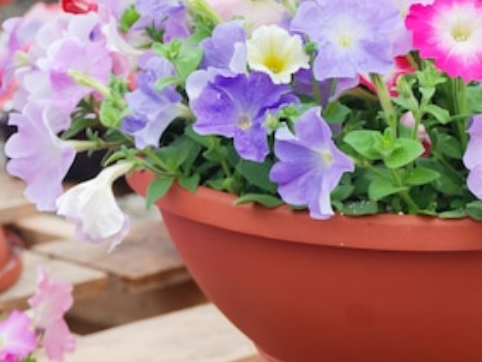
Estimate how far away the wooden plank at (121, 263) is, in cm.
246.4
